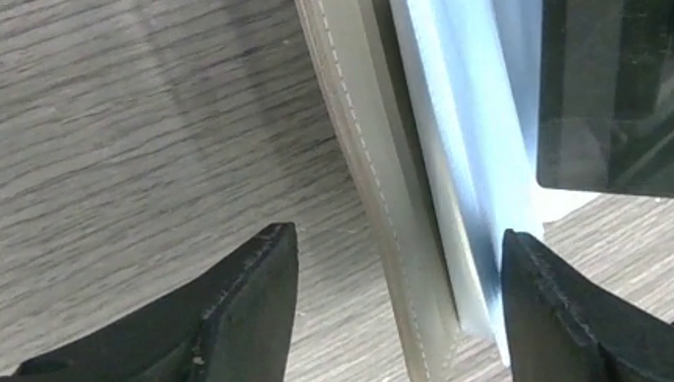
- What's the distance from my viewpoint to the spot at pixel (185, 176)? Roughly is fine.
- 0.17m
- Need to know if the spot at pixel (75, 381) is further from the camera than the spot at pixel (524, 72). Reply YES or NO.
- NO
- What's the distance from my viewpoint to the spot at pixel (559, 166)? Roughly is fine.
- 0.17m
